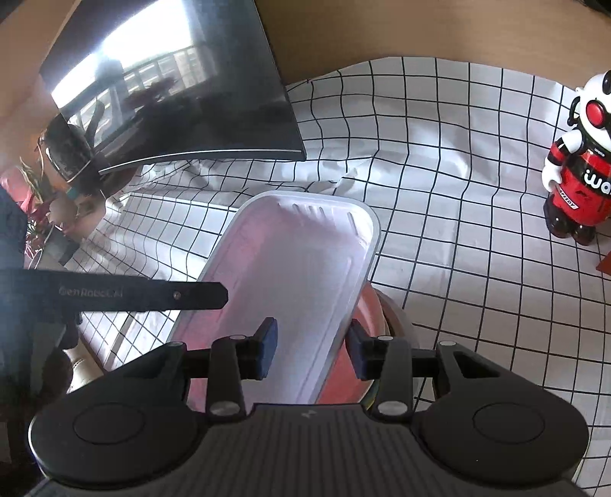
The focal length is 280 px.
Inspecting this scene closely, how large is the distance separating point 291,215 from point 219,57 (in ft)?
0.837

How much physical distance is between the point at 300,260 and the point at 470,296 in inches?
8.85

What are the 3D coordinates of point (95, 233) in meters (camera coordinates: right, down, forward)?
(-0.629, -0.076, 0.665)

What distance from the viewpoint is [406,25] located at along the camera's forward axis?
26.5 centimetres

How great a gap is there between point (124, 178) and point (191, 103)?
1.820 ft

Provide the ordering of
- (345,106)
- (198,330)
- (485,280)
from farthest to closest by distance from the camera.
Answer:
(345,106) > (485,280) > (198,330)

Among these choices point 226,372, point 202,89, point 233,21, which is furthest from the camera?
point 202,89

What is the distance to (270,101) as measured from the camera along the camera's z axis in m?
0.314

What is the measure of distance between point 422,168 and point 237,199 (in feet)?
0.921

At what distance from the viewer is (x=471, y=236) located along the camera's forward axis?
13.17 inches

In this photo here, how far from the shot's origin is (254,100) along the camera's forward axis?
0.321m

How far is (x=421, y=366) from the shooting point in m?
0.082

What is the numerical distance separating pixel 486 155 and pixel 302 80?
0.986ft

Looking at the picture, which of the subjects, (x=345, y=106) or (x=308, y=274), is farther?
(x=345, y=106)

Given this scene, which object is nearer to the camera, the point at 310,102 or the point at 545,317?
the point at 545,317

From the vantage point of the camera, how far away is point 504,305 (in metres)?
0.276

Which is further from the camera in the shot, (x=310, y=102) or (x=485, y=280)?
(x=310, y=102)

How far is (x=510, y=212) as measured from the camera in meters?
0.331

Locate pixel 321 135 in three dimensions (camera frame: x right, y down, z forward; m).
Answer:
(0.020, -0.203, 0.438)

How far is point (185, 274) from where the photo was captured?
43.6cm

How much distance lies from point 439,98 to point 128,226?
64.7cm

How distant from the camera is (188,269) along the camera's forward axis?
429mm

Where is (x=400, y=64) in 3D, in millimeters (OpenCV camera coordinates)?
(130, -276, 322)
